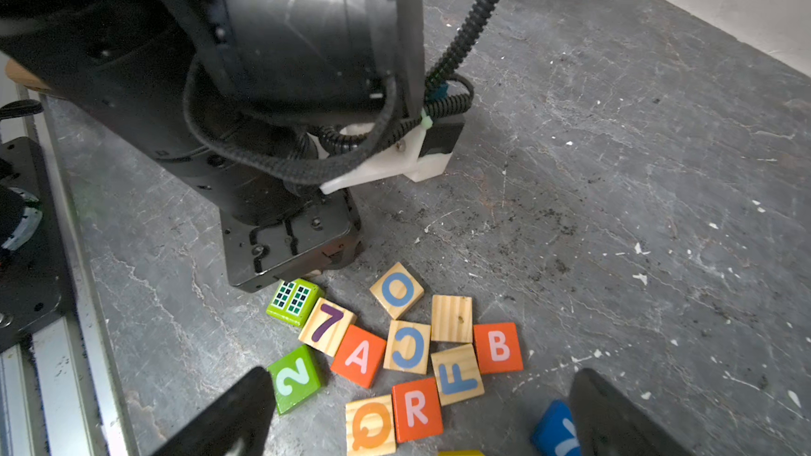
Operator: Does the left half of the photo contain more or less of the blue cube at pixel <553, 438> than the right half?
Robot: less
Operator: To set a cup down right next to the blue cube at pixel <553, 438>, which side of the image should it go on, left or right?
Robot: right
